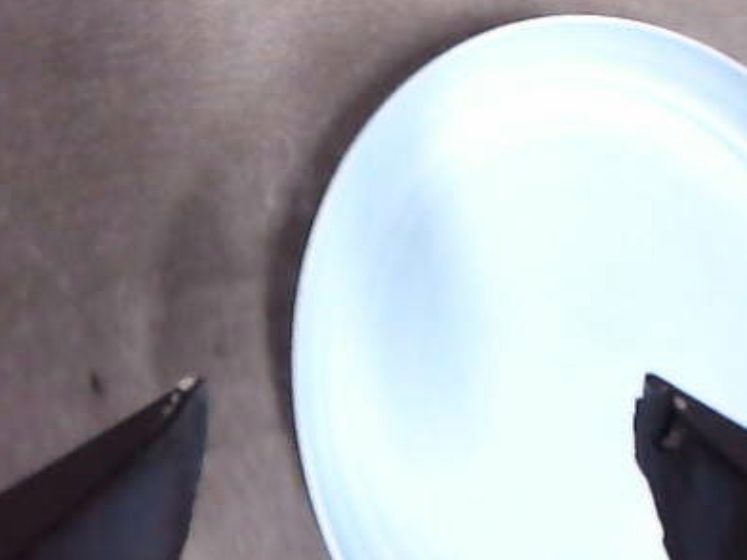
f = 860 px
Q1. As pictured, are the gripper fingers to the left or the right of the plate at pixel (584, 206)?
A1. left

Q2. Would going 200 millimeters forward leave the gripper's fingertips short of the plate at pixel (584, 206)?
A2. nope

